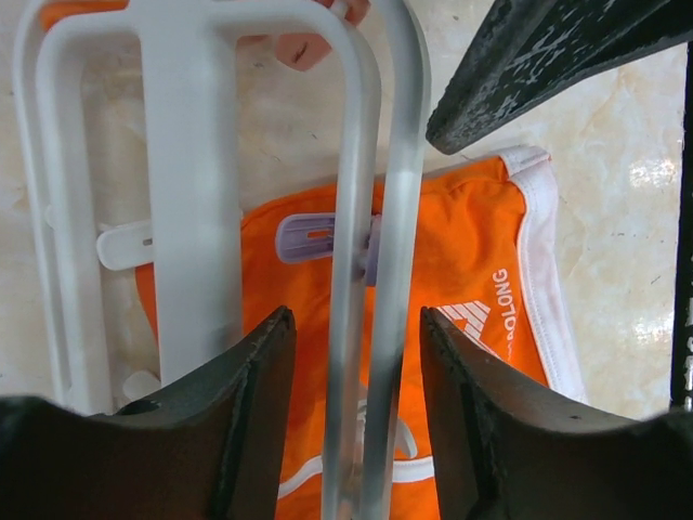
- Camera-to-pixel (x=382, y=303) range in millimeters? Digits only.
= 114
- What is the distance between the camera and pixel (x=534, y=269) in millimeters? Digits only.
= 204
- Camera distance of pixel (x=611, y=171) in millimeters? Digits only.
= 209
